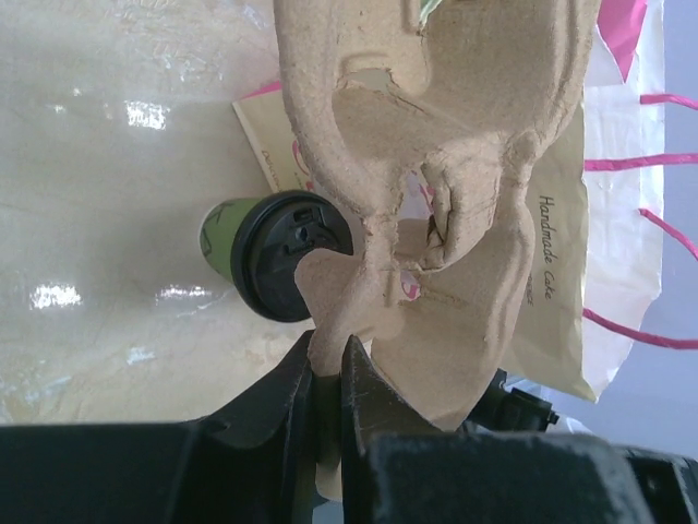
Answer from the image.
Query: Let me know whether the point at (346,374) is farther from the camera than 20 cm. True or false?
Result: false
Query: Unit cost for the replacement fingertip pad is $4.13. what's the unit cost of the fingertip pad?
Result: $4.13 each
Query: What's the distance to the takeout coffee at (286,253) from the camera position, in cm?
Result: 27.0 cm
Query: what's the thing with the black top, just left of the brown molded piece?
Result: It's a green disposable cup with a black lid.
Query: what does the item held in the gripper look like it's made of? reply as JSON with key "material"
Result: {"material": "molded paper pulp"}
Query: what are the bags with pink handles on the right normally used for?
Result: They're normally used for carrying purchases home from a shop.
